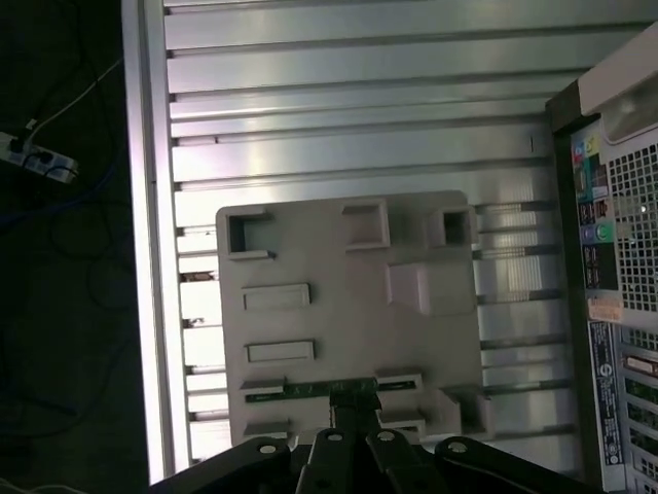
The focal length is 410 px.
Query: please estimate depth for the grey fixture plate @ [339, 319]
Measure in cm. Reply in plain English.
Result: The distance from the camera to the grey fixture plate @ [339, 319] is 34.5cm.
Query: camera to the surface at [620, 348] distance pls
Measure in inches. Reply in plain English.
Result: The surface at [620, 348] sits 13.0in from the camera.
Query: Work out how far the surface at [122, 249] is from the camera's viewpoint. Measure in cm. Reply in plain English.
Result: The surface at [122, 249] is at a depth of 115.8cm.
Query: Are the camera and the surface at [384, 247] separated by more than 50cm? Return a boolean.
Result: False
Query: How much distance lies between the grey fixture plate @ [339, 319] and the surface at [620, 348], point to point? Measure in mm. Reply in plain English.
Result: The 3D distance between the grey fixture plate @ [339, 319] and the surface at [620, 348] comes to 232mm.
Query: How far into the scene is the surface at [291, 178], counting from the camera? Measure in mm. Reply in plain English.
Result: In camera coordinates, the surface at [291, 178] has a depth of 358mm.
